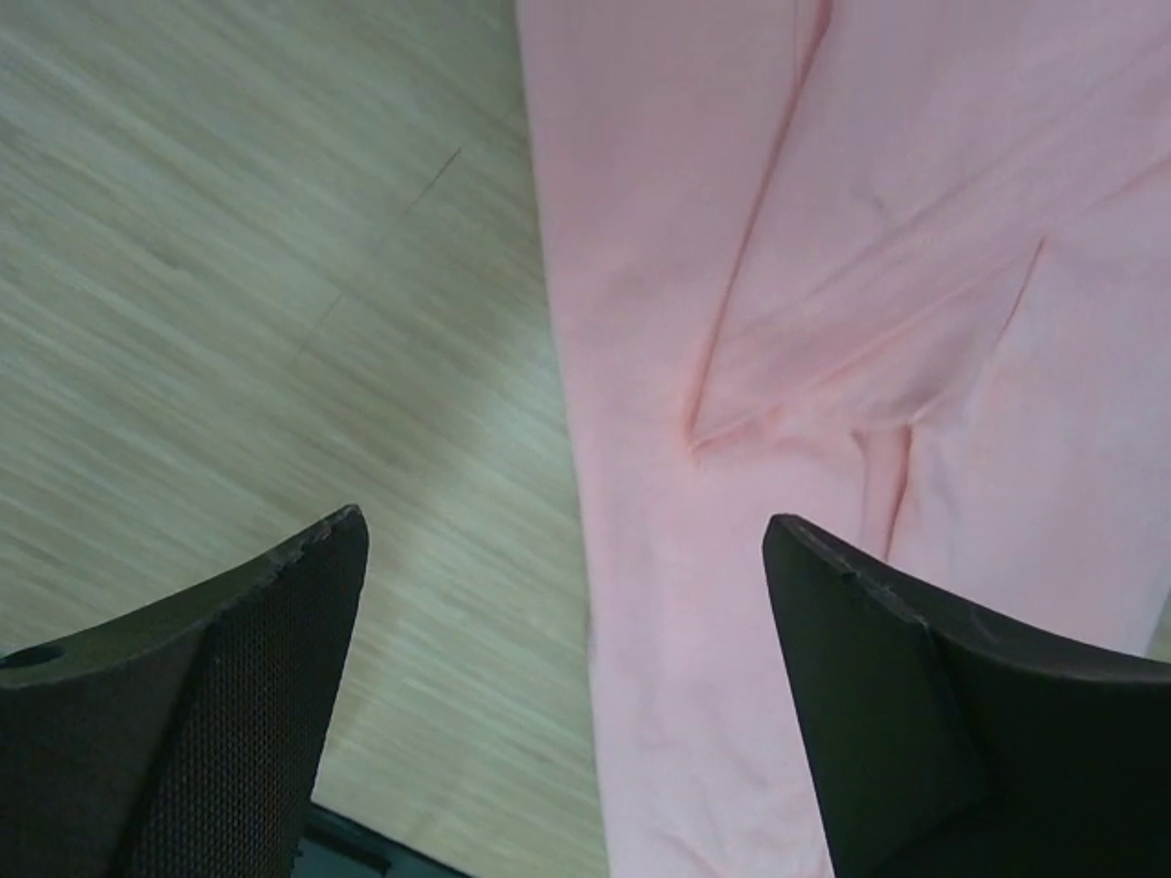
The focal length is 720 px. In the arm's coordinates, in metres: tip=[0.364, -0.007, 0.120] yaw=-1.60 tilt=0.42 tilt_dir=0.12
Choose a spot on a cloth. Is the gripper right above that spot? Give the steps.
Cloth: pixel (860, 255)
Where the gripper would land: (594, 355)
Error right in the picture ~ 0.083 m
Error up in the picture ~ 0.036 m
Picture right, in the arm's axes = (cos(yaw), sin(yaw)) = (cos(-1.60), sin(-1.60)) = (-0.029, -1.000)
Picture up, in the arm's axes = (-sin(yaw), cos(yaw)) = (1.000, -0.029)
Move = error right * picture right + error up * picture up = 0.083 * (-0.029, -1.000) + 0.036 * (1.000, -0.029) = (0.034, -0.084) m
Target = tip + move = (0.364, -0.007) + (0.034, -0.084) = (0.398, -0.091) m
Distance to move = sqrt(0.034**2 + (-0.084)**2) = 0.091 m
Lined up (within 0.02 m)? 0.091 >= 0.02, so no
